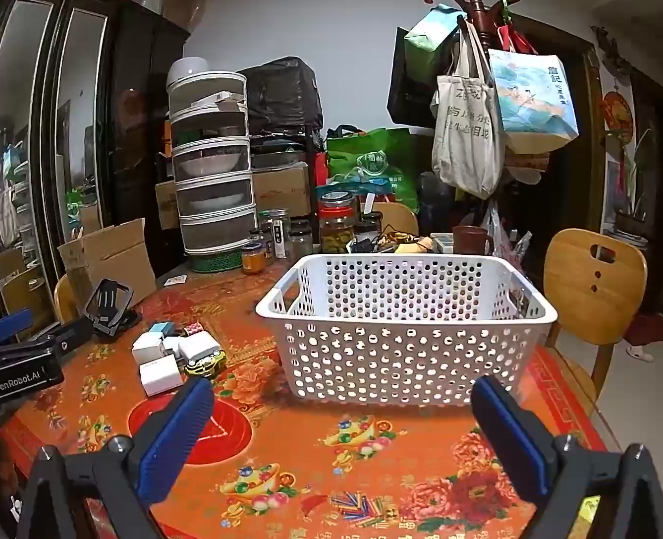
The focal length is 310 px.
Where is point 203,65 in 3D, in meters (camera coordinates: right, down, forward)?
(-0.686, -1.094, 1.253)

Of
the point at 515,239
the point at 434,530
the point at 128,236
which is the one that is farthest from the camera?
the point at 515,239

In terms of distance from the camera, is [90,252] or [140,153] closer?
[90,252]

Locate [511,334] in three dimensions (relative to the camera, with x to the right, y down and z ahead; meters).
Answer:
(0.168, 0.059, 0.244)

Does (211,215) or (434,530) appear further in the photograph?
(211,215)

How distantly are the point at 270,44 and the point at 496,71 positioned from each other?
1.250 metres

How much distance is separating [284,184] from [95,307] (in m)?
0.889

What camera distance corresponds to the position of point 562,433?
229mm

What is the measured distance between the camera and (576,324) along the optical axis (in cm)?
78.6

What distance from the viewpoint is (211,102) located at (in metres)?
0.706

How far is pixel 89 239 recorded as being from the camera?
0.505 meters

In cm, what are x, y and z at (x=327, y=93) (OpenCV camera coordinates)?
(-2.9, -93.9, 143.7)

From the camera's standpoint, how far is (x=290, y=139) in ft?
3.964

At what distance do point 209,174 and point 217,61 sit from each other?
1.147m

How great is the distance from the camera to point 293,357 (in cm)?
30.6

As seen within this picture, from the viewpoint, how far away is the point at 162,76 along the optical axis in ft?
3.996

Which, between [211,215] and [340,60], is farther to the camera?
[340,60]

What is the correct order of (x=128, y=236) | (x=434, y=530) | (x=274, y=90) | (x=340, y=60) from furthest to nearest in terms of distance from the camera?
(x=340, y=60) → (x=274, y=90) → (x=128, y=236) → (x=434, y=530)

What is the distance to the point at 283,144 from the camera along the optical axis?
117.9cm

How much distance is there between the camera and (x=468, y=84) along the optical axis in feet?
2.540

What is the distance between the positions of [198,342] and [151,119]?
140.4 centimetres

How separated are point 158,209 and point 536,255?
1.756 meters

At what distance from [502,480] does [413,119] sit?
1.154 m
